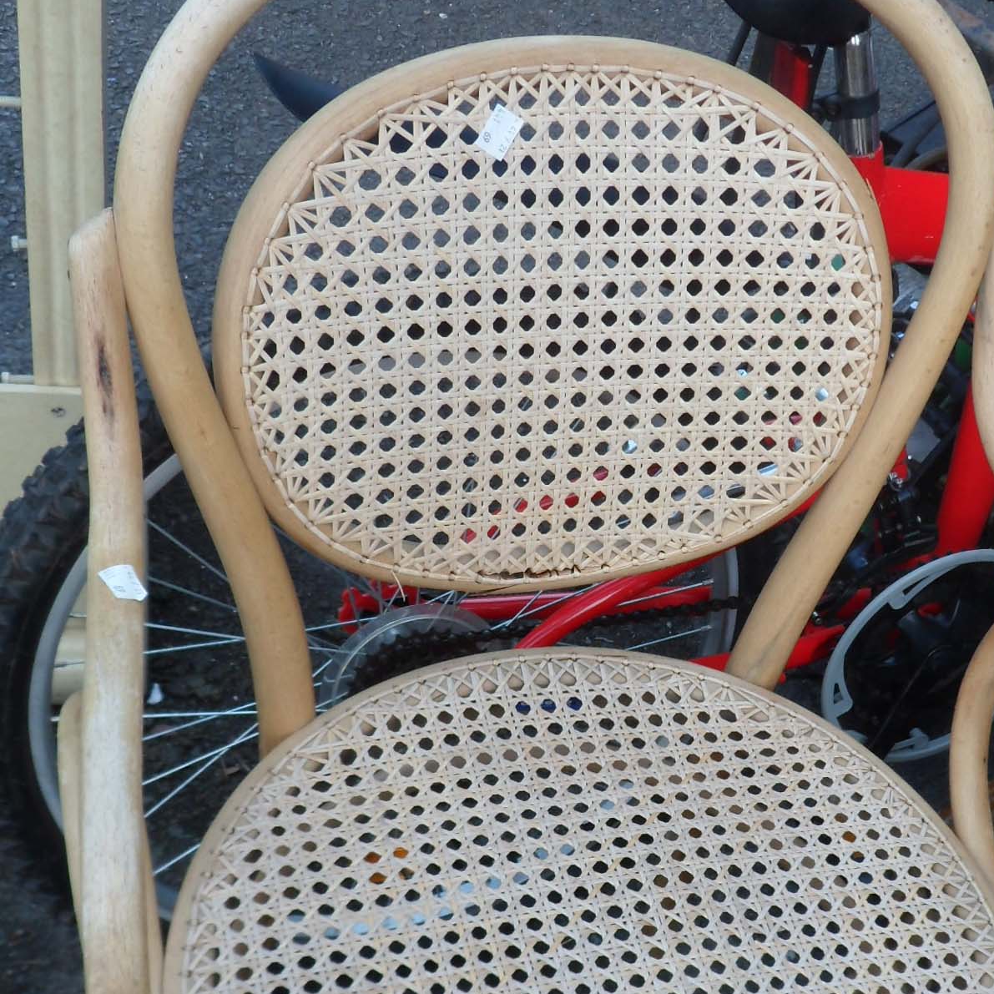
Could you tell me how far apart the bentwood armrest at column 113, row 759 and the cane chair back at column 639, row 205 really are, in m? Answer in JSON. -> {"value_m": 0.390}
